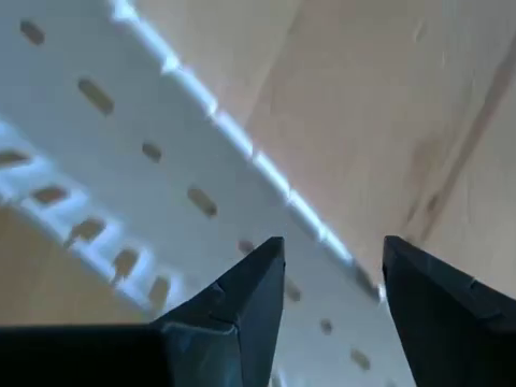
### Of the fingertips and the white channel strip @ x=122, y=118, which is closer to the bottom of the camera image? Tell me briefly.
The fingertips are nearer the bottom of the camera image than the white channel strip @ x=122, y=118.

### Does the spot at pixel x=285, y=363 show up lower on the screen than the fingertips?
Yes.

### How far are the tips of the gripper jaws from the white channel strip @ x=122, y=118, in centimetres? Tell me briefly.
From the end effector fingertips to the white channel strip @ x=122, y=118 it is 8.6 centimetres.

